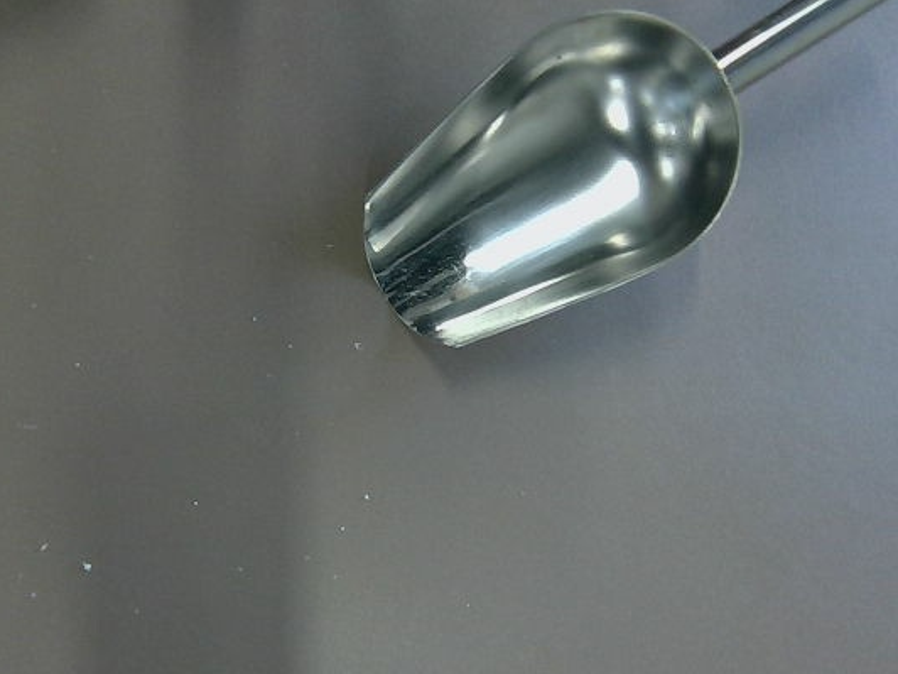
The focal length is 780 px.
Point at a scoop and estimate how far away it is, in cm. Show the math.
Location: (552, 183)
Edge pixels: (559, 26), (719, 212)
Apparent span = sqrt((719 - 559)^2 + (212 - 26)^2) = 245 px
True span: about 9.1 cm
Depth = focal length * true span / apparent span = 780 * 9.1 / 245 = 29.0 cm
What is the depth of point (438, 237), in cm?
30.9
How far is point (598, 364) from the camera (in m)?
0.326
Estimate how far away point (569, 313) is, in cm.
32.5
